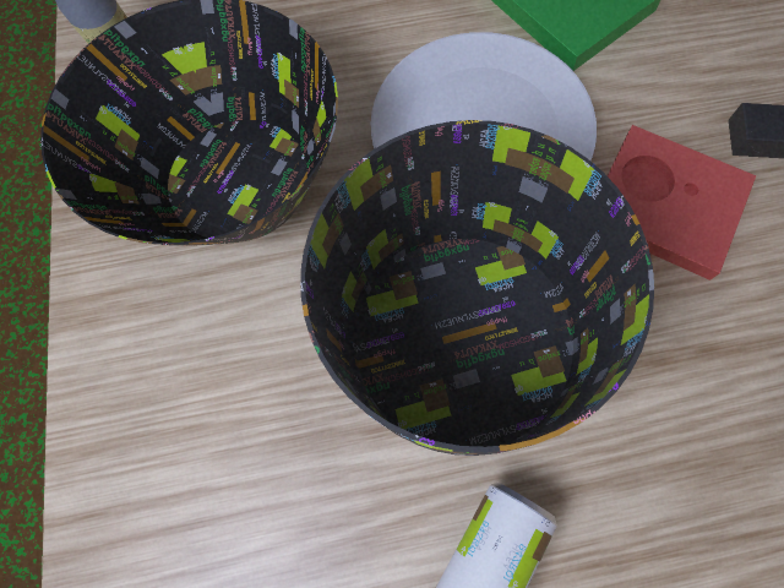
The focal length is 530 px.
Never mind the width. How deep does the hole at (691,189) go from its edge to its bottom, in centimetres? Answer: 0.6
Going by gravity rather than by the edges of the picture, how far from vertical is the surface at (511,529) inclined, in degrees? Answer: 83
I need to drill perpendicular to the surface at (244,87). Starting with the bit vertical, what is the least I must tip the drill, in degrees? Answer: 64
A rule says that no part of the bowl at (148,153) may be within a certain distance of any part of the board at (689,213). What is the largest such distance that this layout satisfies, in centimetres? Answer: 22.5
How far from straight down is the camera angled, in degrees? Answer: 19
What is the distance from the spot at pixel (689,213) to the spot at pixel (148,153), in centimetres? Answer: 47.5
